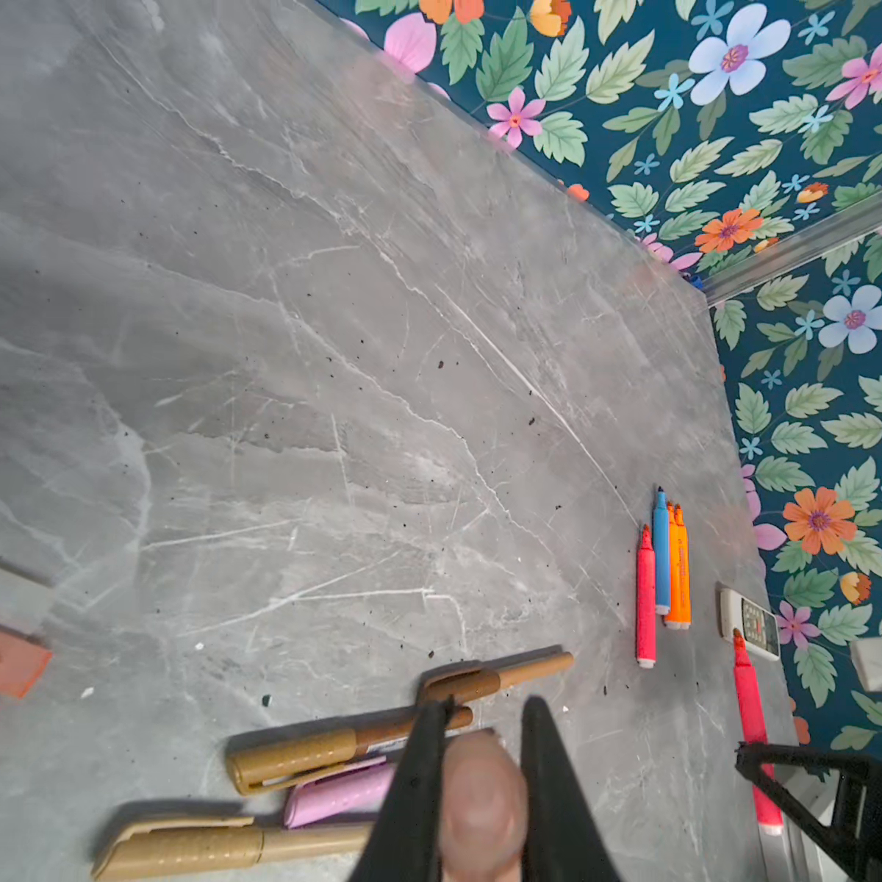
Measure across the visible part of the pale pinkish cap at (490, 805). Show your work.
Actual size ≈ 1.2 cm
Opposite edges: (441, 803), (528, 808)
Size in the image = √((528 - 441)² + (808 - 803)²) = 87 px
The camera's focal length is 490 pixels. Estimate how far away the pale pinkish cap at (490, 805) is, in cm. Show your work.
Distance = focal length · actual size / size in the image = 490 · 1.2 / 87 = 6.8 cm
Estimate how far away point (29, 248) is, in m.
0.212
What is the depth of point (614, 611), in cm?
43.3
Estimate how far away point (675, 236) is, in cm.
69.4
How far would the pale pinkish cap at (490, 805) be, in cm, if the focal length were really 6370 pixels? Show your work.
Distance = focal length · actual size / size in the image = 6370 · 1.2 / 87 = 87.9 cm
